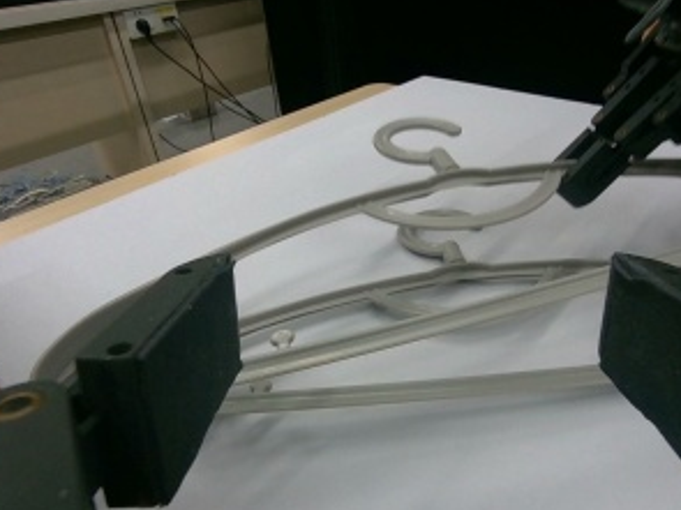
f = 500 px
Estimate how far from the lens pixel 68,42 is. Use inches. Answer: 54.7in
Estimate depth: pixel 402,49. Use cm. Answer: 125.6cm
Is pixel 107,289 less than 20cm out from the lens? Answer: Nope
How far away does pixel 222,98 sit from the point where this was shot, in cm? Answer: 171.7cm
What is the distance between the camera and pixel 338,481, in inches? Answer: 8.4in
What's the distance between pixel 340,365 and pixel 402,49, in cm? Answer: 115.7cm
